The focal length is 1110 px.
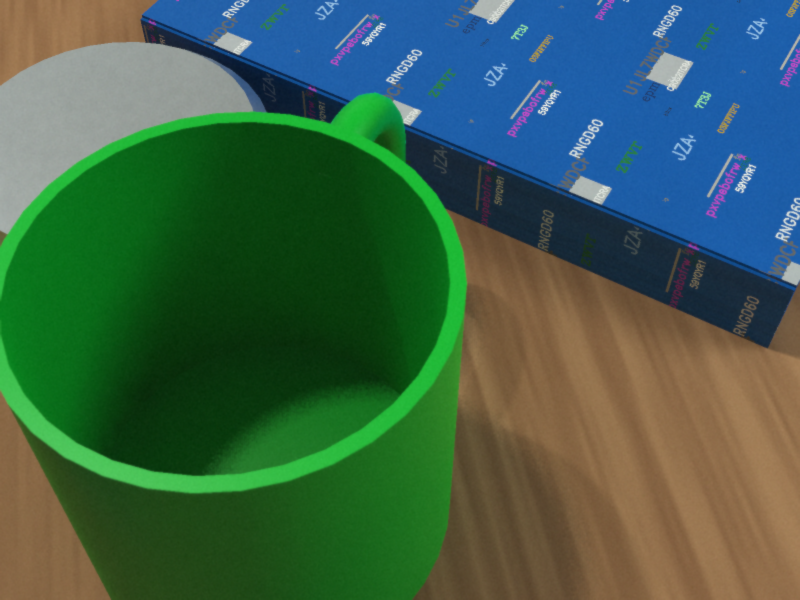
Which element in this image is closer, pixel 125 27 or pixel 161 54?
pixel 161 54

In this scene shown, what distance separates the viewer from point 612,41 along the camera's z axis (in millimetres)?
329

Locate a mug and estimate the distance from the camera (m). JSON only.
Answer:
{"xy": [242, 356], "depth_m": 0.287}

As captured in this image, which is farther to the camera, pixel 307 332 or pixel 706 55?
pixel 706 55

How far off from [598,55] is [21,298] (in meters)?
0.187

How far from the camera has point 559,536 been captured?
0.261 metres

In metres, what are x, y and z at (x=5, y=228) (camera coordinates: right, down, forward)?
(-0.097, -0.018, 0.273)

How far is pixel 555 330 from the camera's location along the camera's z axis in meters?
0.297

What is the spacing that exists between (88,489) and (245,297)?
0.093m

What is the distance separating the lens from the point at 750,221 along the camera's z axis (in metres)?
0.286

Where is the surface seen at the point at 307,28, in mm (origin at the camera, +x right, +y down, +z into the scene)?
(-28, -81, 332)

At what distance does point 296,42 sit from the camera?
32.9cm

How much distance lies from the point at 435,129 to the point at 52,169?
10.2 centimetres

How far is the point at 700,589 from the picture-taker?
0.831ft

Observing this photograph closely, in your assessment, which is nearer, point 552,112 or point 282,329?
point 282,329

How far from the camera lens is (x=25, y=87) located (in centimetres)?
30.4

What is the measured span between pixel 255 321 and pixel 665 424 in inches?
4.18

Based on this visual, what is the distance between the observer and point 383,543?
21.4cm
